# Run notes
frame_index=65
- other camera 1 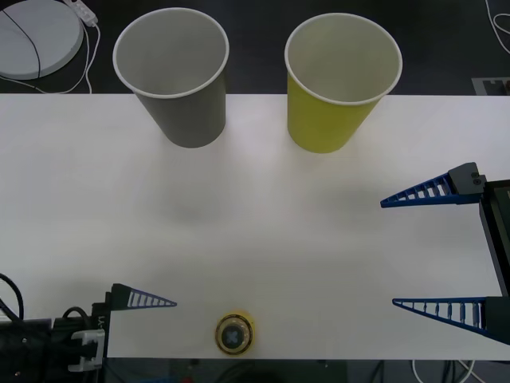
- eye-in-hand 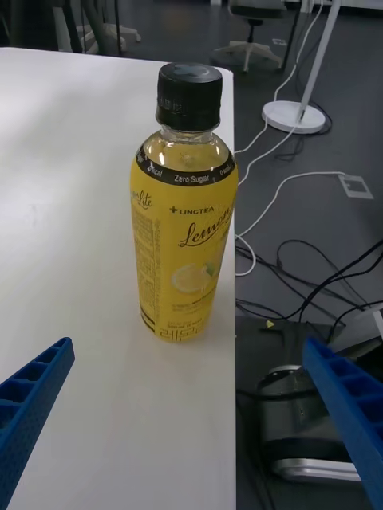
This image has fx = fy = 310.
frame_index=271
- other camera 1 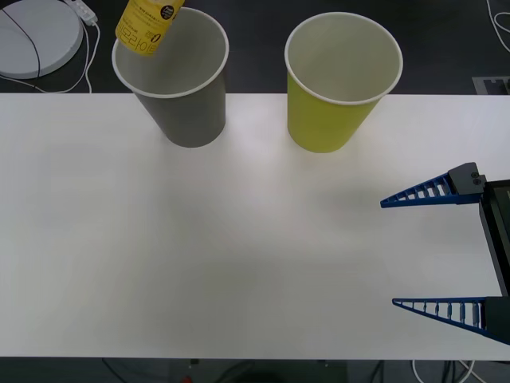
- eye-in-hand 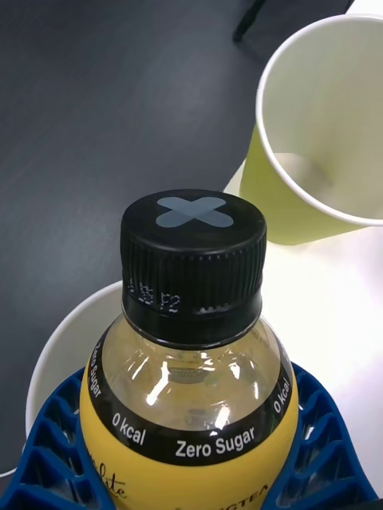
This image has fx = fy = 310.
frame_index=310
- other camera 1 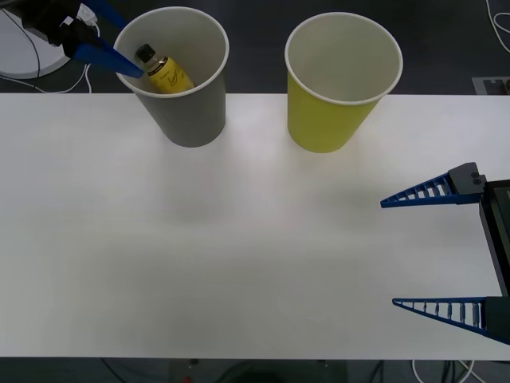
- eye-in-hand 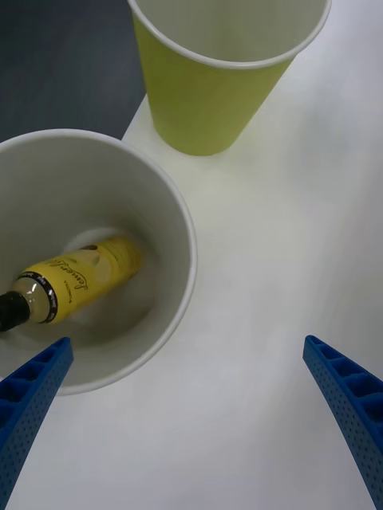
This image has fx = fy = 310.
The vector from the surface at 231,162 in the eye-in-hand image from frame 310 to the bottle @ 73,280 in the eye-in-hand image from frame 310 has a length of 33 cm.
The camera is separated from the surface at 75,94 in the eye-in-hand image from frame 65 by 61 cm.
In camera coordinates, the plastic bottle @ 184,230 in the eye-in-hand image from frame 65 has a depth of 17 cm.
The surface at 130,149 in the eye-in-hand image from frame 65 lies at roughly 49 cm from the camera.
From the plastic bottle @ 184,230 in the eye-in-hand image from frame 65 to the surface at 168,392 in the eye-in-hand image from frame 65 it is 14 cm.
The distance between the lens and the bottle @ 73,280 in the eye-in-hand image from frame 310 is 32 cm.
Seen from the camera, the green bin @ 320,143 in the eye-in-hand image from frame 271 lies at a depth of 47 cm.
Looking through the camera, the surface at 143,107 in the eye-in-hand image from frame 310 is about 51 cm away.
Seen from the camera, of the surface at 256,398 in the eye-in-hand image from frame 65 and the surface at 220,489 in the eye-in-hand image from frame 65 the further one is the surface at 256,398 in the eye-in-hand image from frame 65.
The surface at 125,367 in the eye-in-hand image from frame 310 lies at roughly 23 cm from the camera.
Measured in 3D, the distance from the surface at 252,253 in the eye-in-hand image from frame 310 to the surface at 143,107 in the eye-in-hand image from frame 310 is 30 cm.
